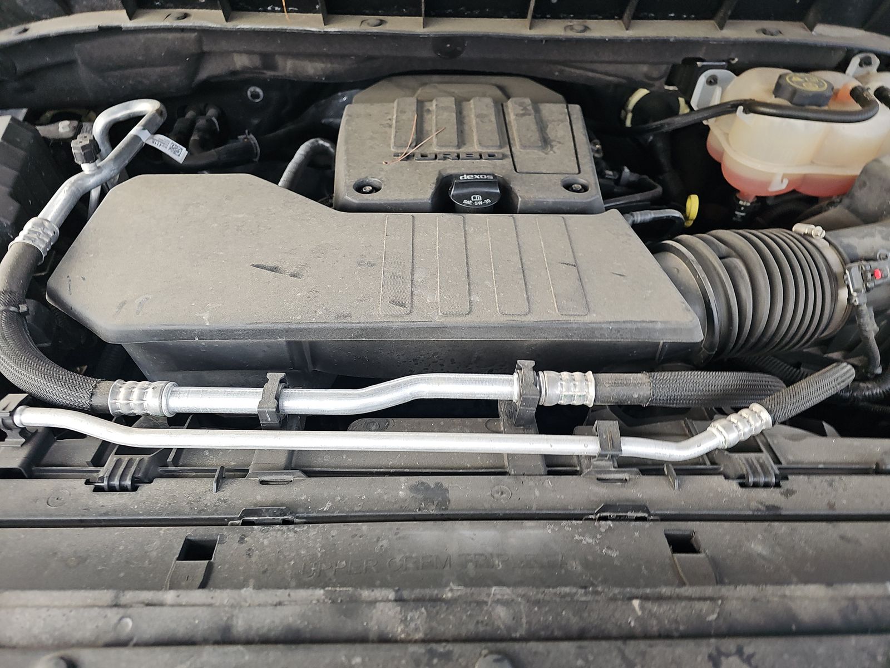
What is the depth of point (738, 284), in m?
0.521
